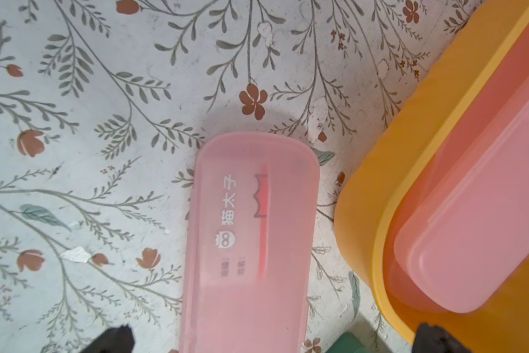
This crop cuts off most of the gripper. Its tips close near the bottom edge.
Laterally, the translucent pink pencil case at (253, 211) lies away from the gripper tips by 17 mm left.
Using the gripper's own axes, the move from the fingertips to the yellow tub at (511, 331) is 150 mm right, 95 mm down and 75 mm forward.
